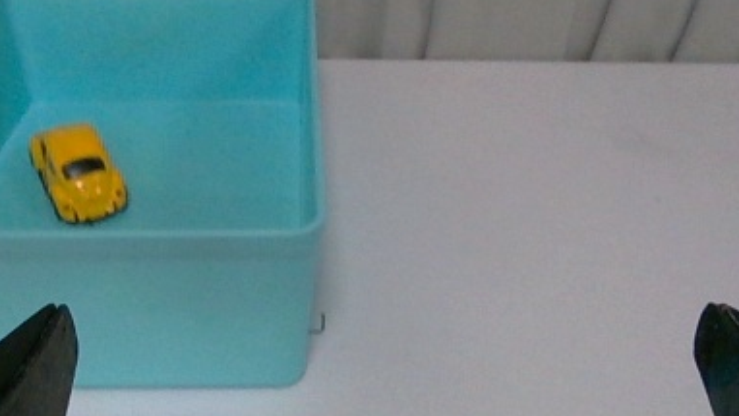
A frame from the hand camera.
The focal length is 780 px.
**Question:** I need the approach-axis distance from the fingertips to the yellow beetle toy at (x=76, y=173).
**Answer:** 33.4 centimeters

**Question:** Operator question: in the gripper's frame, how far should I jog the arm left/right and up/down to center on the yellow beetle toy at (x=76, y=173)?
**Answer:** left: 15.1 centimeters / down: 18.6 centimeters

